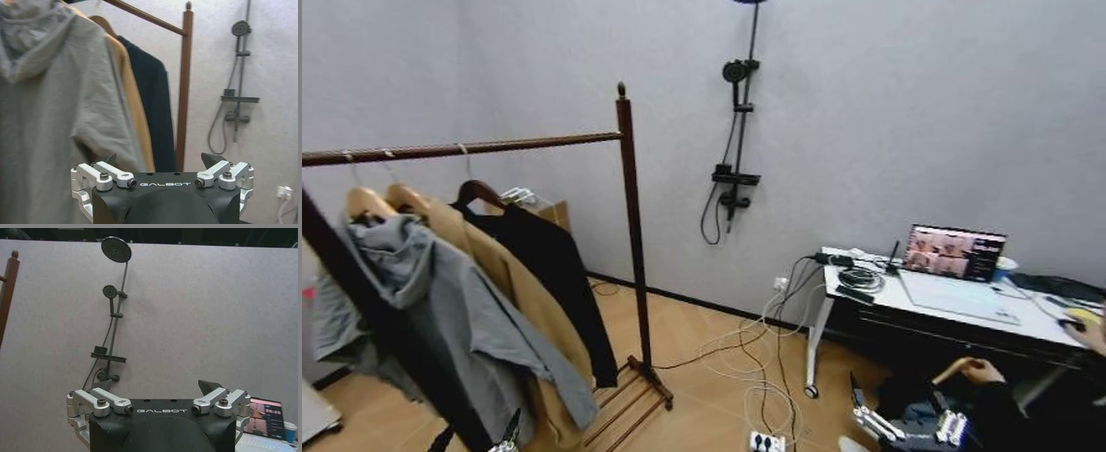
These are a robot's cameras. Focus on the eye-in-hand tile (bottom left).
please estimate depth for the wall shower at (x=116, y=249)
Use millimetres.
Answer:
1296
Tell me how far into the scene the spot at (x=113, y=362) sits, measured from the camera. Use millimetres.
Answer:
1566
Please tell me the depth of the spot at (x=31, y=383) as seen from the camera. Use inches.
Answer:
66.0
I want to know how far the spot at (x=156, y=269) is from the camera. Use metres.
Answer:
1.620
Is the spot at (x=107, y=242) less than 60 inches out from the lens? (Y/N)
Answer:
Y
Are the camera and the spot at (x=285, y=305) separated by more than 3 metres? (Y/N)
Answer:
N
